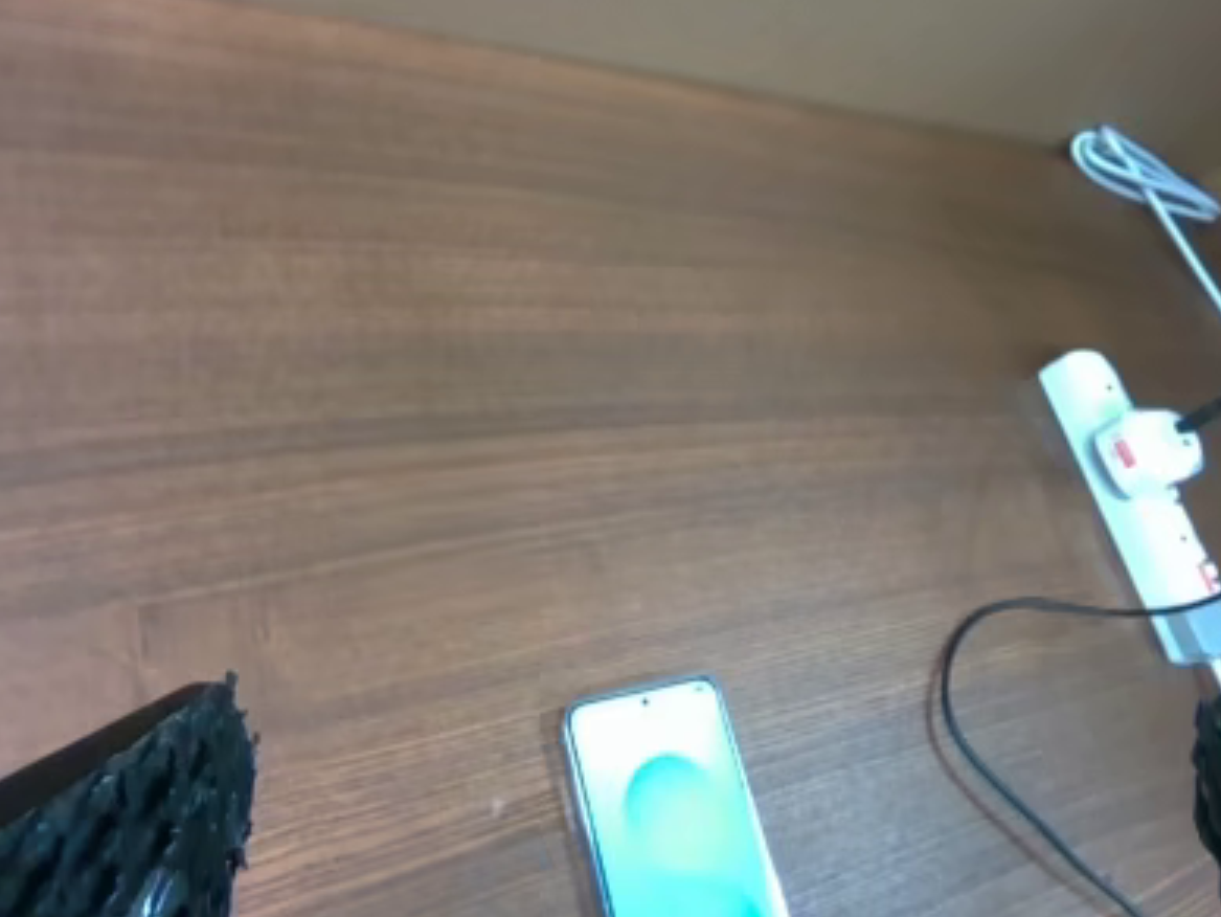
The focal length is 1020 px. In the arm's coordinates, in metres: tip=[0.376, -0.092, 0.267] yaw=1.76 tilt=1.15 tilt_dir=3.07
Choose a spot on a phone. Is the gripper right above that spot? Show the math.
Phone: at (688, 884)
Going straight down, the gripper lands: below the picture
Error right in the picture ~ 0.146 m
Error up in the picture ~ 0.041 m
Picture right, in the arm's axes = (cos(yaw), sin(yaw)) = (cos(1.76), sin(1.76)) = (-0.188, 0.982)
Picture up, in the arm's axes = (-sin(yaw), cos(yaw)) = (-0.982, -0.188)
Move = error right * picture right + error up * picture up = 0.146 * (-0.188, 0.982) + 0.041 * (-0.982, -0.188) = (-0.068, 0.136) m
Goal = tip + move = (0.376, -0.092) + (-0.068, 0.136) = (0.308, 0.044) m
Length of the move = sqrt((-0.068)**2 + 0.136**2) = 0.152 m
Lined up (within 0.02 m)? 0.152 >= 0.02, so no
